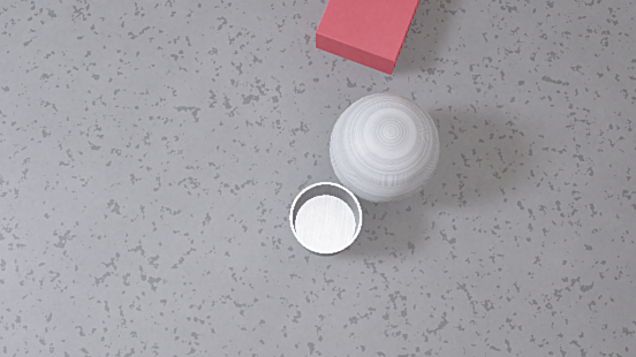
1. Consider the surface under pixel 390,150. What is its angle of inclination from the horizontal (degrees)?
19°
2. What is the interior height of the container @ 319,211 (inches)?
1 in
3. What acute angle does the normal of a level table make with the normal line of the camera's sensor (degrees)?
14°
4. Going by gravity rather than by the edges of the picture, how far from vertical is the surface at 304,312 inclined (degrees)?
90°
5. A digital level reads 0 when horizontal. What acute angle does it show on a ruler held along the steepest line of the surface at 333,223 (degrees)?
0°
